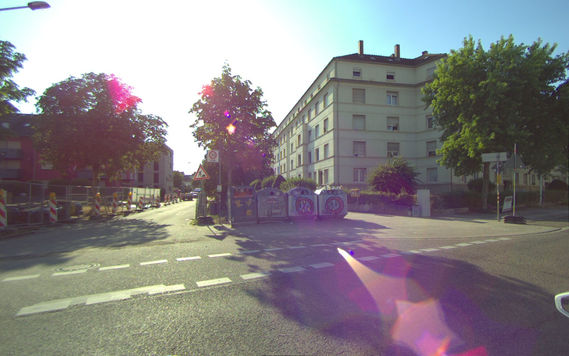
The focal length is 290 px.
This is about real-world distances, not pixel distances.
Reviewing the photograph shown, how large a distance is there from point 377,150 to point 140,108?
83.1 ft

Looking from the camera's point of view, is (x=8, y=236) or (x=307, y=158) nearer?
(x=8, y=236)

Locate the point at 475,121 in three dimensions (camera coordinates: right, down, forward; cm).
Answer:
(1132, -339, 1745)

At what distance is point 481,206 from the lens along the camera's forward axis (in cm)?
1966

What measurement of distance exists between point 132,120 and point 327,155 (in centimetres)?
2068

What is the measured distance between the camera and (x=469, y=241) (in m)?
7.98

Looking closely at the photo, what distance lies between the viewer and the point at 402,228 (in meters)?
10.8

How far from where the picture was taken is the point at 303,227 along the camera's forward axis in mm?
11677

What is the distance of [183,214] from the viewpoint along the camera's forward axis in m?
20.2

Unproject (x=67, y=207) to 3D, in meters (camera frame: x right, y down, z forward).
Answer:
(-12.23, 1.48, 16.26)

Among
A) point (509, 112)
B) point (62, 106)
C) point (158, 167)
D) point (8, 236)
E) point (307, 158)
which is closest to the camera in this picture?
point (8, 236)

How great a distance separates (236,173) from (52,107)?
1294 cm

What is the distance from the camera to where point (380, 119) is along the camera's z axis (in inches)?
1369

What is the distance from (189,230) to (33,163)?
46132mm

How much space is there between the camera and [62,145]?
18769 mm

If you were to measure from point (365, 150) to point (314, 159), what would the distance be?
7.78 metres

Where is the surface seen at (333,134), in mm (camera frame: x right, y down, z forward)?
(5325, -4994, 33405)

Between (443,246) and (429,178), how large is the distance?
30029 millimetres

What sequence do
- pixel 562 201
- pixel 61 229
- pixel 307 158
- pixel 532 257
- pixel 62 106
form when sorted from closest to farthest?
pixel 532 257, pixel 61 229, pixel 62 106, pixel 562 201, pixel 307 158

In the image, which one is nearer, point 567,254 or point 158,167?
point 567,254

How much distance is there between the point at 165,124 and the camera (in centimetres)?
2501

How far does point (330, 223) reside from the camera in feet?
41.8

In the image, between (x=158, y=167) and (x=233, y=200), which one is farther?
(x=158, y=167)
